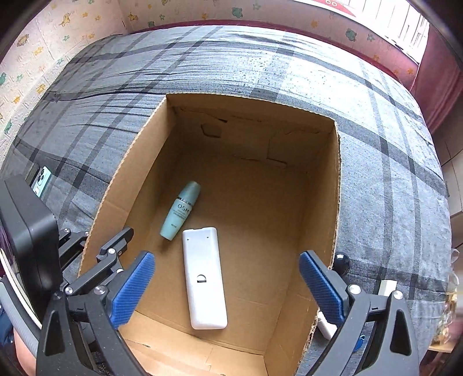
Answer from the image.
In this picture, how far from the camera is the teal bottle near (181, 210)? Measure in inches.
Approx. 9.2 in
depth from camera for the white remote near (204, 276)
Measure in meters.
Approx. 0.204 m
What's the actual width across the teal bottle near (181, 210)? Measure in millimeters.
Approx. 27 mm
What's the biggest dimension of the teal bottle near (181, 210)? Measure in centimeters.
Approx. 8.9 cm
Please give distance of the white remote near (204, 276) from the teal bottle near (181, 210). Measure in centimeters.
Approx. 9.1 cm
